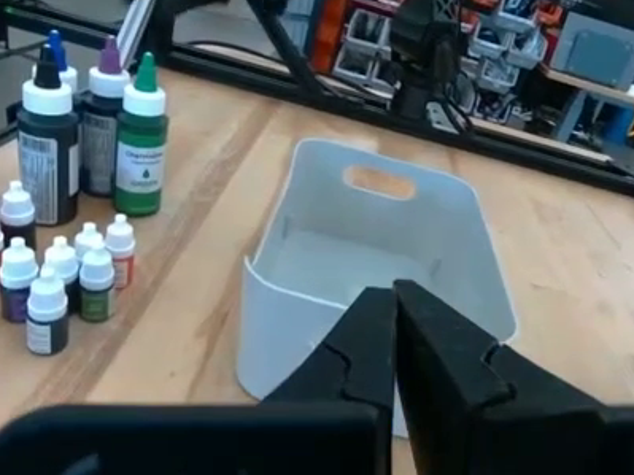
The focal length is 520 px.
width across the green-tipped bottle seen at x=143, y=113: 3.2 centimetres
the purple-tipped bottle seen at x=108, y=78 camera distance: 35.9 centimetres
object length the green-tipped bottle seen at x=143, y=113: 11.9 centimetres
